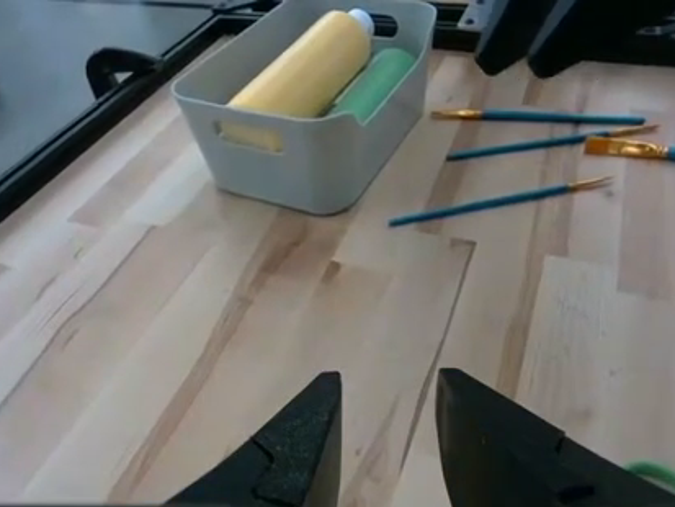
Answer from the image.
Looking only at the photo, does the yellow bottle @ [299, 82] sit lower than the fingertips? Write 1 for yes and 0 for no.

0.

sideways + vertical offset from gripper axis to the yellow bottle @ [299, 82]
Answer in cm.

Left 3.9 cm, up 7.2 cm.

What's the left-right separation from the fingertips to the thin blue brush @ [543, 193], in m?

Right 0.135 m.

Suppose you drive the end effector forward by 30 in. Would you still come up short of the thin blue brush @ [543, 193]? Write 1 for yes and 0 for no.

0

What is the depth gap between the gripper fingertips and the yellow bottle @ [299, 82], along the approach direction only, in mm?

~306 mm.

